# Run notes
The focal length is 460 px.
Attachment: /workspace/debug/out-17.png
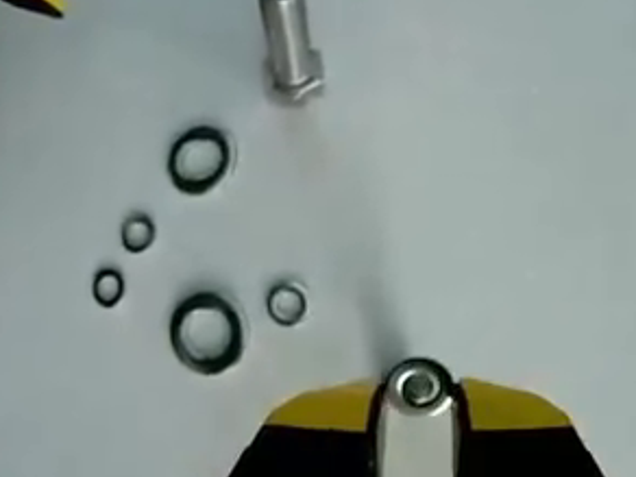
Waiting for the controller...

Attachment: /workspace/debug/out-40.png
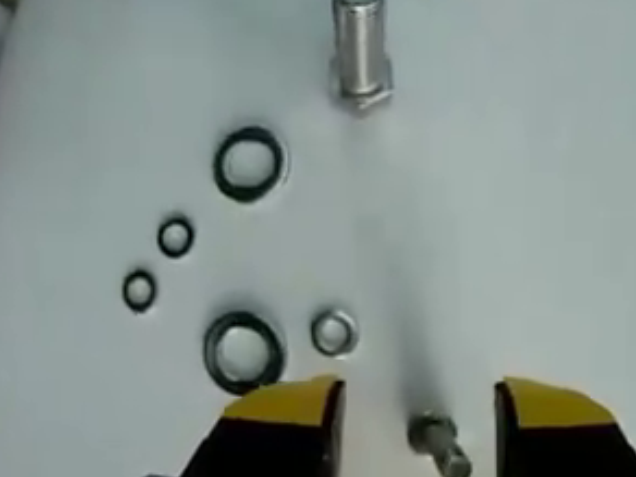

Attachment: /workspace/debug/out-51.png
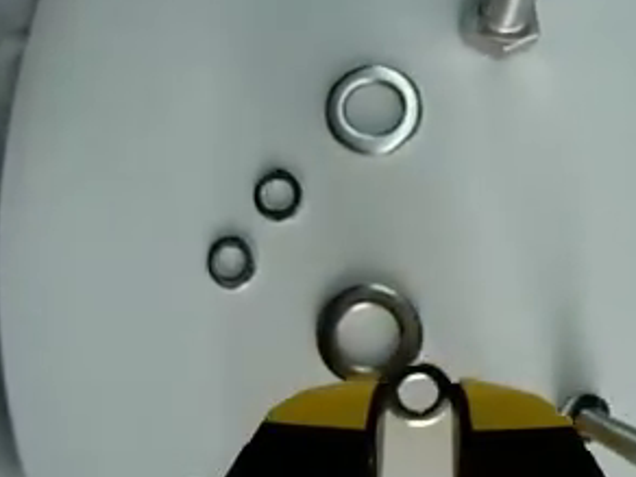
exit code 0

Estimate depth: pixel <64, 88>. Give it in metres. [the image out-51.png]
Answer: Approx. 0.190 m.
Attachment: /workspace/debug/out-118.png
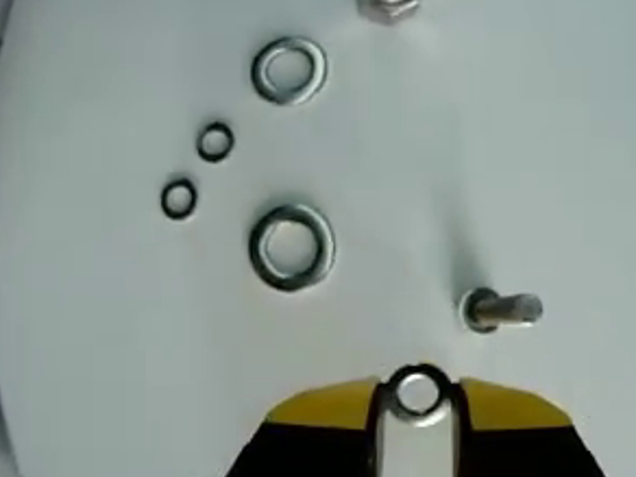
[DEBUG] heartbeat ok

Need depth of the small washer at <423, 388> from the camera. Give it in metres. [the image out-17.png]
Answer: Approx. 0.119 m.
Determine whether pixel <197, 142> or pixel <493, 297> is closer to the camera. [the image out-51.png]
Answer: Pixel <493, 297>.
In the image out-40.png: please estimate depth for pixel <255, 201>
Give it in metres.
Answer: Approx. 0.199 m.
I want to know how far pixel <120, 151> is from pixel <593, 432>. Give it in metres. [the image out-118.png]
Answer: Approx. 0.247 m.
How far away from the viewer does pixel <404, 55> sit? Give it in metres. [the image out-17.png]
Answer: Approx. 0.227 m.
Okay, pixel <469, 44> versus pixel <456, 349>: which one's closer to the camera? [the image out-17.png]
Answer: Pixel <456, 349>.
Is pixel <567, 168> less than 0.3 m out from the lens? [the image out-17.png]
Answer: Yes.
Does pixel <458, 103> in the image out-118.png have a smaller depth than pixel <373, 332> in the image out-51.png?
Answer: No.
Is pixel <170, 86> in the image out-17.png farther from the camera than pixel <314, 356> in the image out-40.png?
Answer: Yes.
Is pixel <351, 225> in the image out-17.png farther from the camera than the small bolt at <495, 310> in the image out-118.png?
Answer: Yes.
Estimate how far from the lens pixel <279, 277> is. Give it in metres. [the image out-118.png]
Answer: Approx. 0.185 m.
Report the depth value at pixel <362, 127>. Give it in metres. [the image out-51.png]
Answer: Approx. 0.162 m.
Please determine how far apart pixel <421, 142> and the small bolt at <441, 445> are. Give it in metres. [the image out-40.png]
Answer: Approx. 0.127 m.
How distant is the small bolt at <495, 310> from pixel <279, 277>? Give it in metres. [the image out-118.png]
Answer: Approx. 0.084 m.
